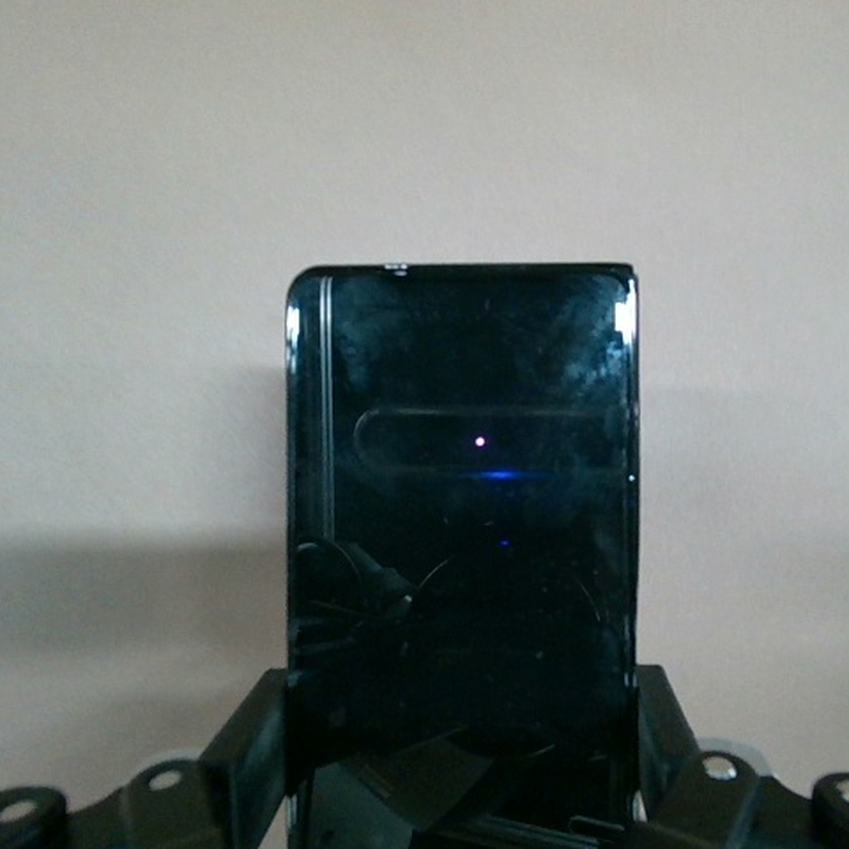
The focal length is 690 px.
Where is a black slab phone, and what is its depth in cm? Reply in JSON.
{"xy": [462, 397], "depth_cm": 13.7}
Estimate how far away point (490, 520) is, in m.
0.137
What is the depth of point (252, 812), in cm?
12.6
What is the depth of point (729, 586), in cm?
24.5
